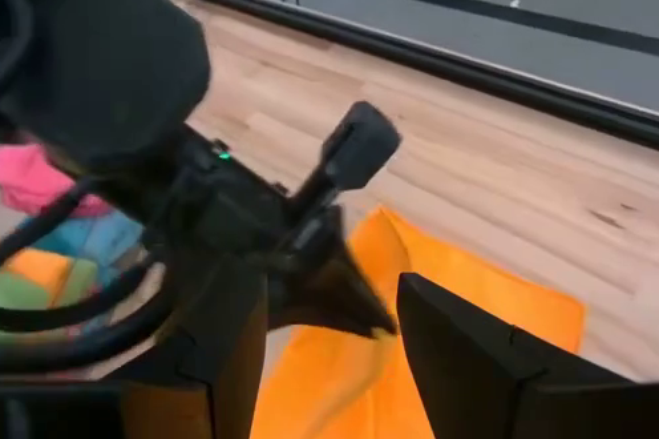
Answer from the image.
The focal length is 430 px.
Down or up in the picture: which way must the fabric located at (376, 421) go to end up at the pink microfiber towel located at (31, 181)?
Answer: up
Which way, left or right, should the pink microfiber towel located at (31, 181) be dragged across the image to reach the fabric located at (376, 421)?
Answer: right
